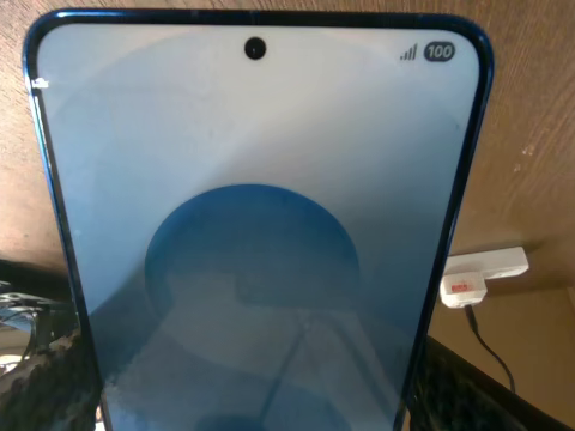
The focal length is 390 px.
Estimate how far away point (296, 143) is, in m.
0.068
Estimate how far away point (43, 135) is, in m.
0.069
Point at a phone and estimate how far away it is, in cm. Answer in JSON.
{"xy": [258, 135], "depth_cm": 6.7}
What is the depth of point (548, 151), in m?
0.261
